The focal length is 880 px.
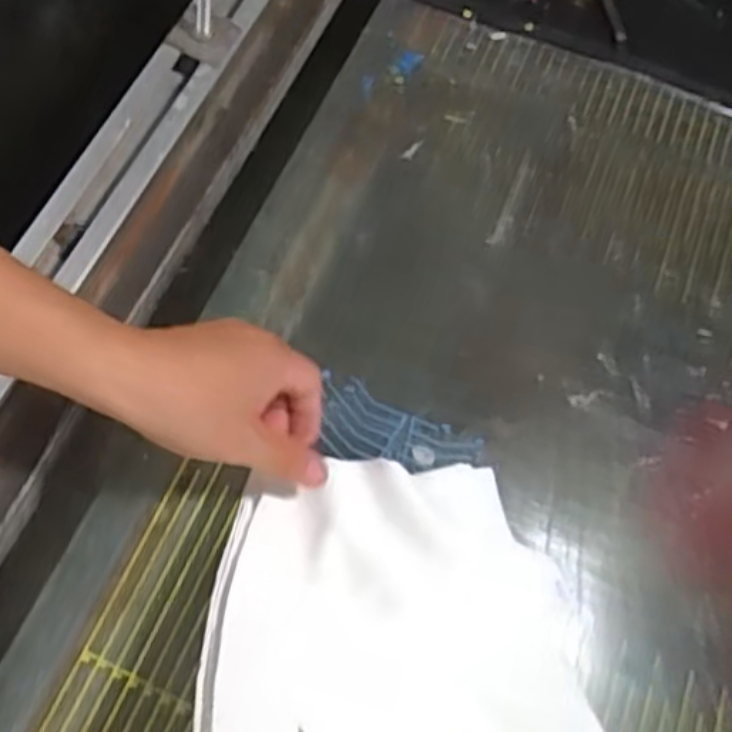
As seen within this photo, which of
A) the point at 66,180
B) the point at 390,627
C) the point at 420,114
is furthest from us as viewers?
the point at 420,114

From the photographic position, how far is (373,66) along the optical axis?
69.3cm

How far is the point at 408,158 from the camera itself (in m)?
0.662

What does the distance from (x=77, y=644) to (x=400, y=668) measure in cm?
18.1

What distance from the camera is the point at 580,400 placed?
0.607 meters

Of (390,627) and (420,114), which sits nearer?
(390,627)

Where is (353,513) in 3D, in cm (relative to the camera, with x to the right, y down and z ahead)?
(-1.0, 8.7, 53.4)

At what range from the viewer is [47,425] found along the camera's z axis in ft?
1.716

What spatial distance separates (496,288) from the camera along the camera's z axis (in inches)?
24.86

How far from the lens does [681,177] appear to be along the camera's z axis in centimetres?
69.0

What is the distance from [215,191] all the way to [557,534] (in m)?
0.332

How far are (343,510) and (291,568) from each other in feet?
0.159

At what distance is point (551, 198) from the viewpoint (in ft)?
2.165

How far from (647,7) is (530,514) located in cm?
46.7

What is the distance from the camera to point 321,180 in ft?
2.112

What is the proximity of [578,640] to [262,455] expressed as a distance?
219 mm

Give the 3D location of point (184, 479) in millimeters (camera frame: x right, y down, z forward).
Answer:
(-115, 70, 544)

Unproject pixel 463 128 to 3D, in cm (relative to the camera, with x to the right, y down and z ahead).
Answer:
(7.2, -18.2, 67.5)

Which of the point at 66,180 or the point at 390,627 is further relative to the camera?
the point at 66,180

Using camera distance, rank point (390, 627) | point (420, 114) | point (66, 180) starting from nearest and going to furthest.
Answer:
point (390, 627) → point (66, 180) → point (420, 114)

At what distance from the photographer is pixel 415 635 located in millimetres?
512

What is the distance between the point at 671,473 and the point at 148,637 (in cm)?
34.4
